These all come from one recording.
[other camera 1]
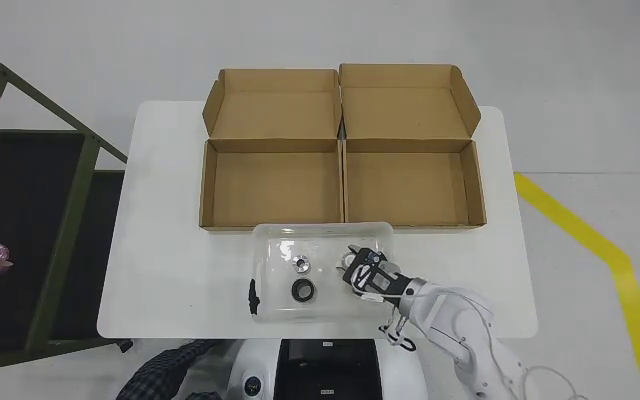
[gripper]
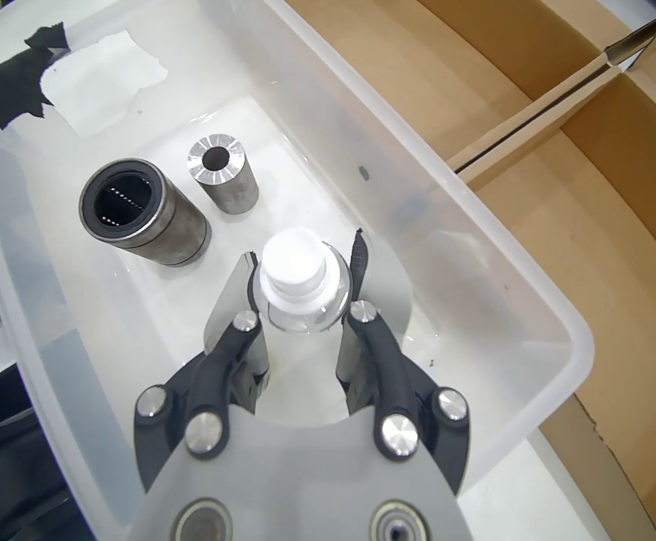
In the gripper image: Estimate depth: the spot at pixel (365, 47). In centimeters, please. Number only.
24.0
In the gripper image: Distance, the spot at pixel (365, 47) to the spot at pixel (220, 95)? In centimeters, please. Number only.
15.1
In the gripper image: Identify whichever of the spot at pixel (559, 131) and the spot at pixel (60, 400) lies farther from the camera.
spot at pixel (559, 131)
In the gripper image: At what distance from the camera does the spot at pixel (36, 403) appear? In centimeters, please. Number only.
8.7
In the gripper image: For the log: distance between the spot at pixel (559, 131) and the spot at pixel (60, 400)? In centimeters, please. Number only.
39.6
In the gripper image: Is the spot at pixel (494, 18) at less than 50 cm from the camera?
Yep
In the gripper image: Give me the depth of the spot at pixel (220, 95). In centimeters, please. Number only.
21.3
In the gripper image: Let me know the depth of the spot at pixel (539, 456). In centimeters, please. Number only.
18.6
